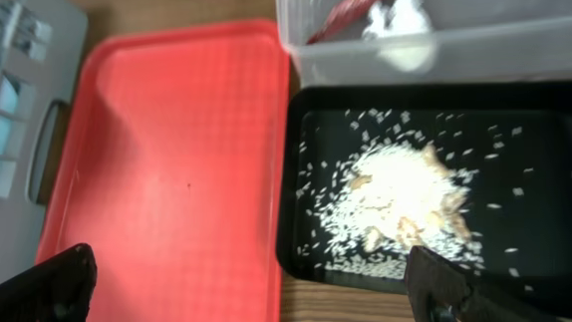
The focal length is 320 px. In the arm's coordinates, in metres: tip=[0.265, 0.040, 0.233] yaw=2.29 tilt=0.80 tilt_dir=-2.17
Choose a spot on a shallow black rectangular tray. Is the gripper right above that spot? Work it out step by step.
Shallow black rectangular tray: pixel (530, 106)
Going straight down, the gripper lands at: (311, 258)
Error right in the picture: about 0.210 m
Error up in the picture: about 0.135 m
Picture right, in the arm's axes = (cos(yaw), sin(yaw)) = (cos(2.29), sin(2.29)) = (-0.659, 0.752)
Picture up, in the arm's axes = (-sin(yaw), cos(yaw)) = (-0.752, -0.659)
Move = error right * picture right + error up * picture up = 0.210 * (-0.659, 0.752) + 0.135 * (-0.752, -0.659) = (-0.240, 0.069) m
Target = tip + move = (0.265, 0.040) + (-0.240, 0.069) = (0.025, 0.109) m
Distance to move = sqrt((-0.240)^2 + 0.069^2) = 0.250 m
Lined up (within 0.02 m)? 0.250 >= 0.02, so no
